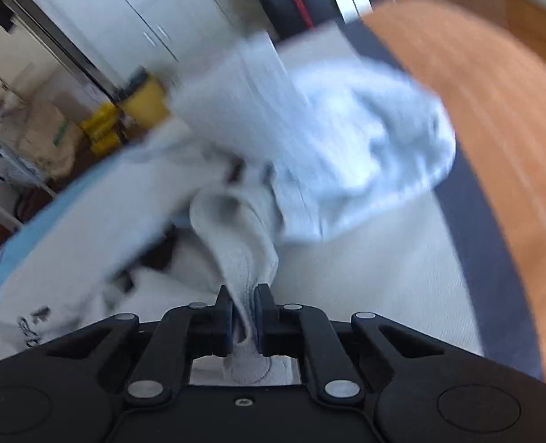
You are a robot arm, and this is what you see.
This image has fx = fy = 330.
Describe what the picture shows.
A black gripper is at the bottom of the view, with a crumpled strip of pale fabric between its jaws and more light cloth spread out behind it.
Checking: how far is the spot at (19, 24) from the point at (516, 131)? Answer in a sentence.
It's about 204.0 cm.
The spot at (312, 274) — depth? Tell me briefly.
Around 18.3 cm.
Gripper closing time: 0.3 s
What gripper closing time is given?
The gripper closing time given is 0.3 s.
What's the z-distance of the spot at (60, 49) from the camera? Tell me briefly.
About 136.1 cm.
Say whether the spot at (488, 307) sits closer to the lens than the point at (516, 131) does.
Yes.
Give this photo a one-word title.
Fabric
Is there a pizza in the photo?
No, there isn't.
